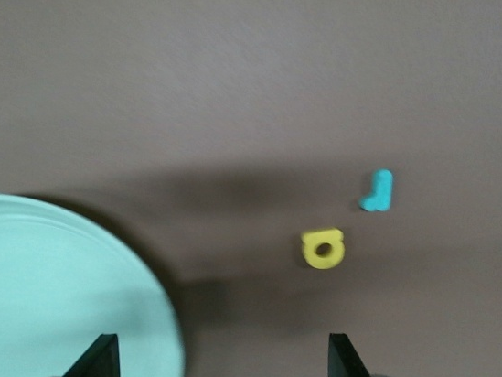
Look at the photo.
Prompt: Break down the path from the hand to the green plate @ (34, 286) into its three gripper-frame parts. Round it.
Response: 12 cm to the left, 1 cm up, 6 cm forward

